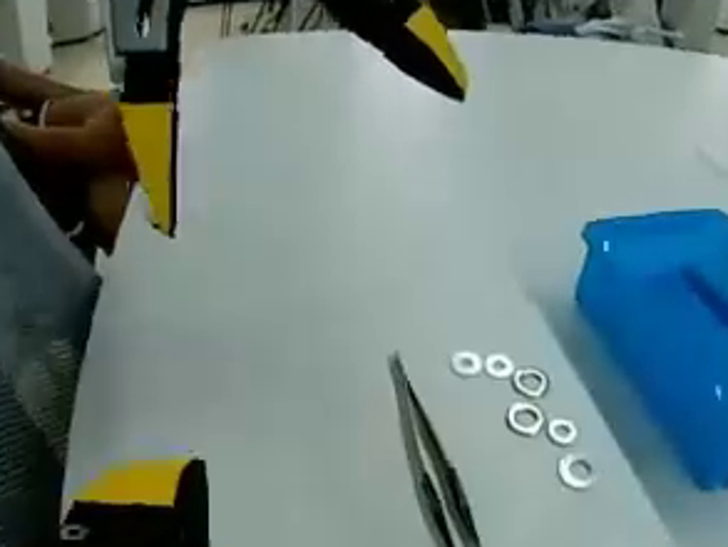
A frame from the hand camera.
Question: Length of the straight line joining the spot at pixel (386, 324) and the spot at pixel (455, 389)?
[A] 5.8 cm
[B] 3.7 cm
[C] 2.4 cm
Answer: A

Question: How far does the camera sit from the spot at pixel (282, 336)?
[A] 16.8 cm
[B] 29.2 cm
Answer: B

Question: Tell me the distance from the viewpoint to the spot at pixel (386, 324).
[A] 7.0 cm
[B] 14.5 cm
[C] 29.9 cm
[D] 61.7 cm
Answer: C

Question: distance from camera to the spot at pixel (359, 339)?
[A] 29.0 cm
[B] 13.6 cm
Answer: A

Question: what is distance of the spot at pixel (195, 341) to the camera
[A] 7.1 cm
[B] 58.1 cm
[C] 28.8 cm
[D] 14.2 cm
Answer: C

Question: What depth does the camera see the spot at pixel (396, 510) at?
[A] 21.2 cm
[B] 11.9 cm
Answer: A

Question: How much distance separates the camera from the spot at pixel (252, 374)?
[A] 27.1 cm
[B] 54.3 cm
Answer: A

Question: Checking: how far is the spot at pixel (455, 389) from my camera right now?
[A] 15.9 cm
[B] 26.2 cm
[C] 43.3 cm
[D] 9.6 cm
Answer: B

